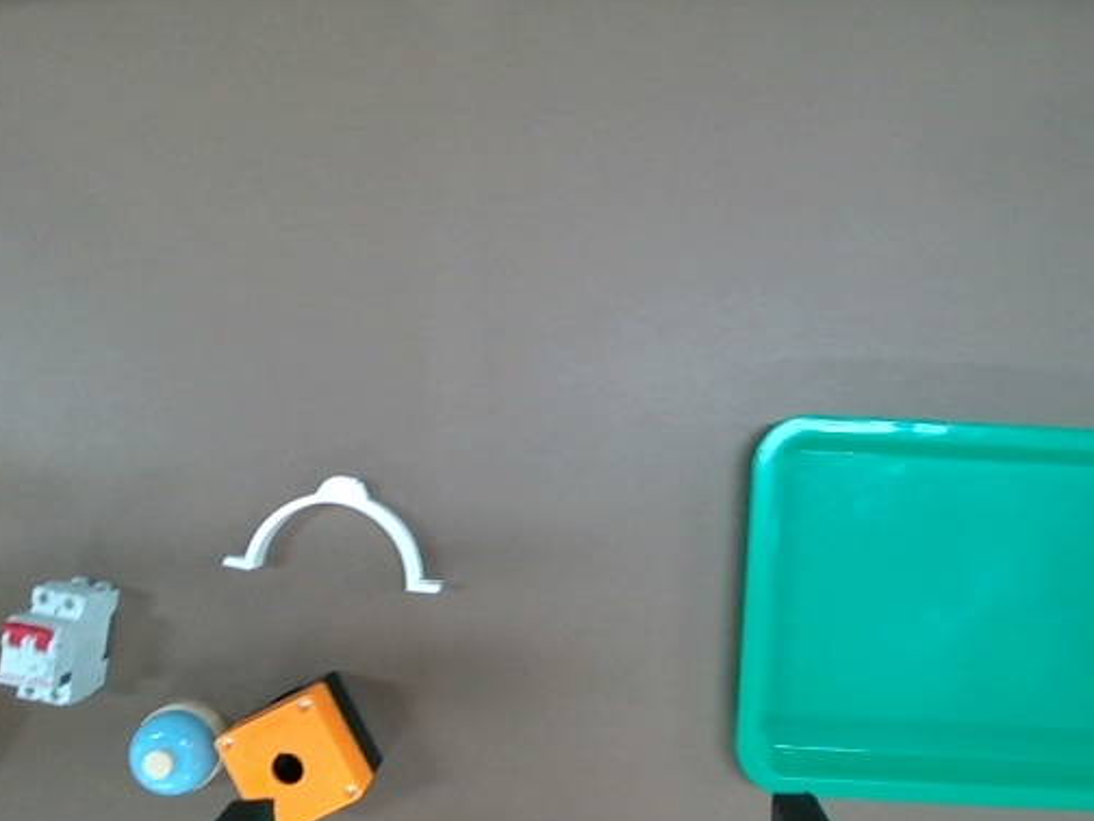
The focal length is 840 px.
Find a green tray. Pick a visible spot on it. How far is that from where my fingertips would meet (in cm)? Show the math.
Where the fingertips would meet: at (525, 811), depth ≈ 16.4 cm
Green tray: at (988, 609), depth ≈ 59.8 cm
Ahead = object depth - fingertip depth = 59.8 - 16.4 = 43.4 cm
Right of the fingertips ≈ 30.3 cm
Down from the fingertips ≈ 1.5 cm
Total distance = sqrt(ahead^2 + right^2 + down^2) = sqrt(43.4^2 + 30.3^2 + 1.5^2) = 53.0 cm
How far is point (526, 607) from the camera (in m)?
0.60
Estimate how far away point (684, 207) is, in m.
0.58
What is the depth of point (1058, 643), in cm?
59.9
